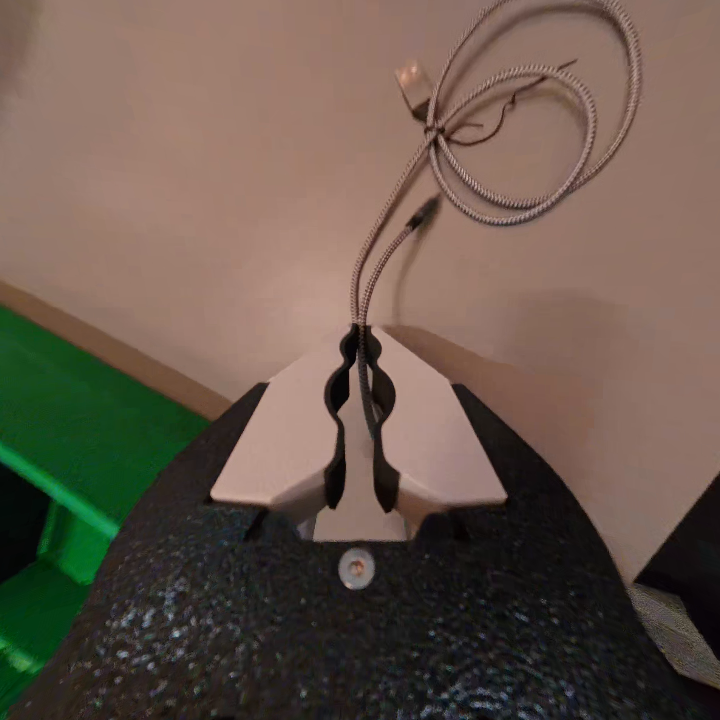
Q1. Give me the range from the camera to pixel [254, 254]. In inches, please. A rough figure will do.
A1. About 8 in from the camera.

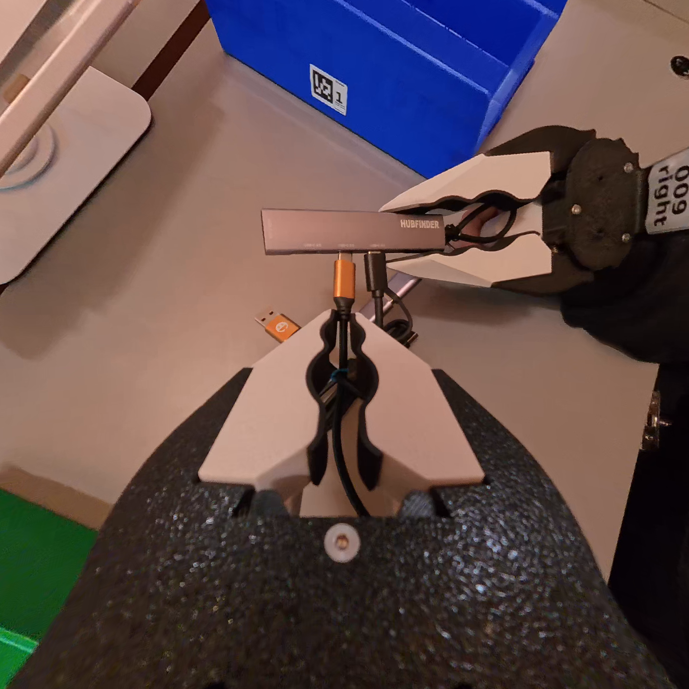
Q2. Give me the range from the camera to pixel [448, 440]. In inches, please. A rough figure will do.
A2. About 3 in from the camera.

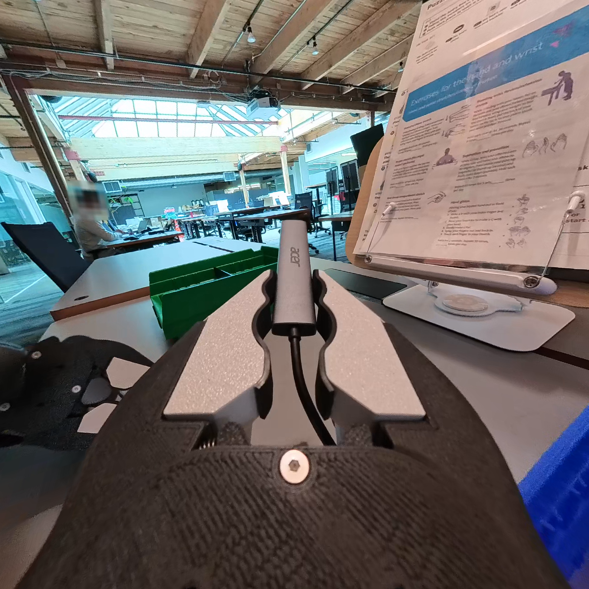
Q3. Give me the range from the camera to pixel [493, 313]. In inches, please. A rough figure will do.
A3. About 15 in from the camera.

